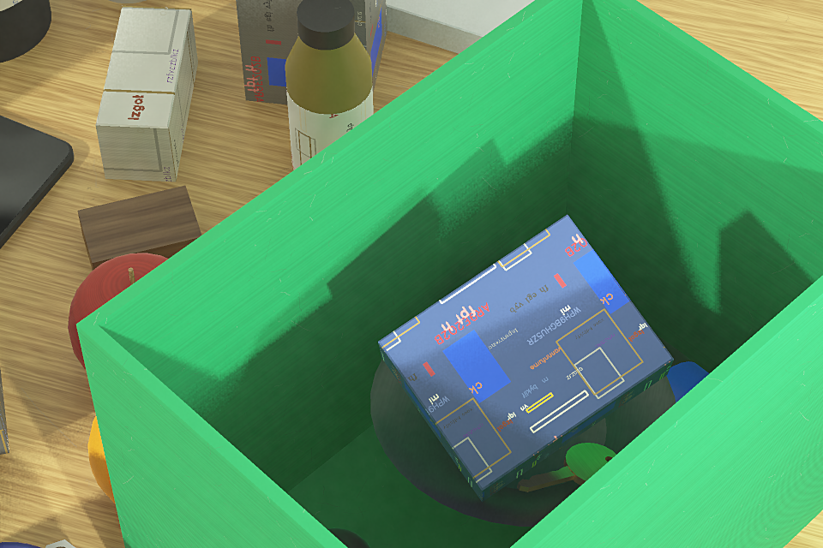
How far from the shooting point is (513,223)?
40.57 inches

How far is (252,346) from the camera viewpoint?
2.990ft

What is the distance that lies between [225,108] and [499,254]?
234mm

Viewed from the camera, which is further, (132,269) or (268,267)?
(132,269)

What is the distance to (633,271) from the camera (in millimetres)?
1051

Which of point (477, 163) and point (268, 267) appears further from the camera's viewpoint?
point (477, 163)

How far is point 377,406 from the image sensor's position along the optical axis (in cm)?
92.1

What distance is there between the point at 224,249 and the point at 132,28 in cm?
35.6

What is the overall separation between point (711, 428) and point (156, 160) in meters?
0.438

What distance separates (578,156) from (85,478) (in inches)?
11.74

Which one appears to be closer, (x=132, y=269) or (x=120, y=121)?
(x=132, y=269)

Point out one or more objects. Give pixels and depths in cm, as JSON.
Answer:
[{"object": "bottle", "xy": [326, 78], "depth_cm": 106.7}, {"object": "block", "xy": [140, 226], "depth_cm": 110.7}]

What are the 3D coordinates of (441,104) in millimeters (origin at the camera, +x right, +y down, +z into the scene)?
(14, -76, 911)

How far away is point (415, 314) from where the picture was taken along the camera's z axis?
1009mm

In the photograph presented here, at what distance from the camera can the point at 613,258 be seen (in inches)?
41.65

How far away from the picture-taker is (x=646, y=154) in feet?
3.223

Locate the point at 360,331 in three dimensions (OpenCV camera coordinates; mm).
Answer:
(-25, 28, 978)

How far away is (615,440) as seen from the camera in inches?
36.46
